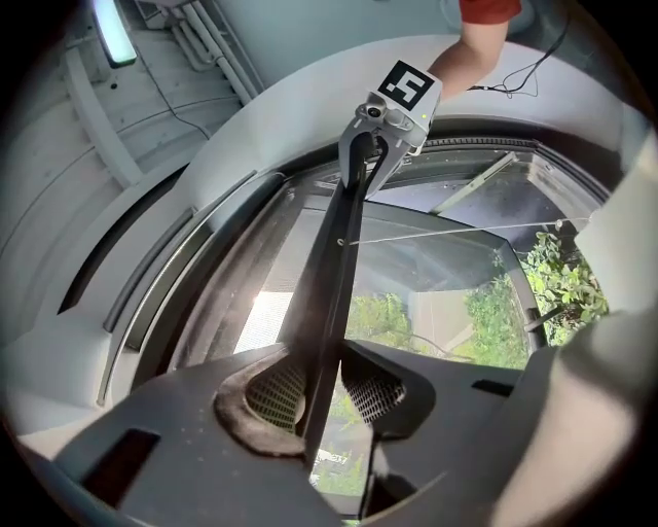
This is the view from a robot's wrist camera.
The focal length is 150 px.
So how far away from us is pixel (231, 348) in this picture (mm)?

about 225 millimeters

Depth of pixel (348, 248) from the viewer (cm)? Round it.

about 14 centimeters

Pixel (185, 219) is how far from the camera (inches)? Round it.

about 25 inches

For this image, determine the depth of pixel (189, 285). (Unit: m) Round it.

about 0.20 meters

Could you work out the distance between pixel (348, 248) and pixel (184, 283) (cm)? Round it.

about 26 centimeters

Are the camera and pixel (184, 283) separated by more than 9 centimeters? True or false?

true

